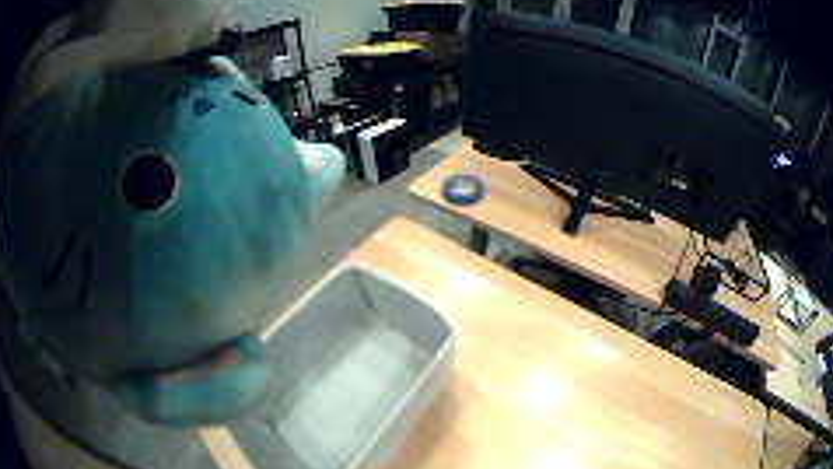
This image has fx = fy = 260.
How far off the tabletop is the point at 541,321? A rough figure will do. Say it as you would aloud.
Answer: Zero millimetres.
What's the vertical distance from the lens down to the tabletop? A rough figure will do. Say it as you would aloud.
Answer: Five hundred seven millimetres.
